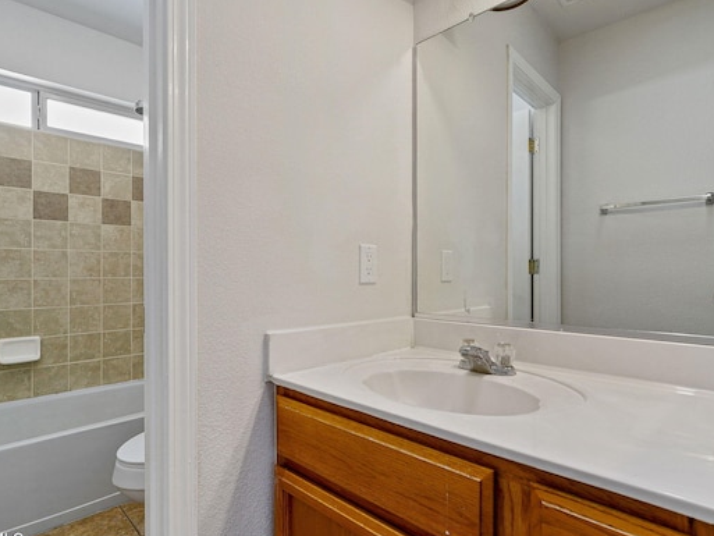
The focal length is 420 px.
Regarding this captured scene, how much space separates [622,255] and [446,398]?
1.86 ft

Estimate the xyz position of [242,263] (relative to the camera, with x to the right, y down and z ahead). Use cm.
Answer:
(-26, -1, 98)

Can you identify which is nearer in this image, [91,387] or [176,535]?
[176,535]

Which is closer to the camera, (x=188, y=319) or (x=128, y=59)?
(x=188, y=319)

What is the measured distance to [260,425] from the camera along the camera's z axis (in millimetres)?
1012

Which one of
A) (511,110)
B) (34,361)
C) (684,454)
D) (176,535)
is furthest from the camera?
(34,361)

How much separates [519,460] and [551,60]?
106 centimetres

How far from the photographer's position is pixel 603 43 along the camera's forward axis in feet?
3.45

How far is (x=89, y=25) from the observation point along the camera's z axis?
240 cm

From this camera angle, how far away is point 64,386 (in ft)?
7.62

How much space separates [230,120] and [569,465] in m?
0.92

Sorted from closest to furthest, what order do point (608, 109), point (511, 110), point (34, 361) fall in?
point (608, 109), point (511, 110), point (34, 361)

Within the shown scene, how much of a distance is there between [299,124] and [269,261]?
36 cm

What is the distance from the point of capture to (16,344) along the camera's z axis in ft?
7.06

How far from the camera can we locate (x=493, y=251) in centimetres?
129

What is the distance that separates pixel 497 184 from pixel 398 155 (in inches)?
12.9

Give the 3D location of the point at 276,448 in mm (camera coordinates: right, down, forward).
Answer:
(-194, 439, 1029)

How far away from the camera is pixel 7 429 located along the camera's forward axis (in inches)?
83.3

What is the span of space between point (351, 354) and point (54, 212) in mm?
2003

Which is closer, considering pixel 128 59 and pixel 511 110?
pixel 511 110

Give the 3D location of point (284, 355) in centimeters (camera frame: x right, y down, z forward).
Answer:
(-18, 21, 103)

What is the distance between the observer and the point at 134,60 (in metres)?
2.62

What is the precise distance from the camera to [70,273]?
233cm
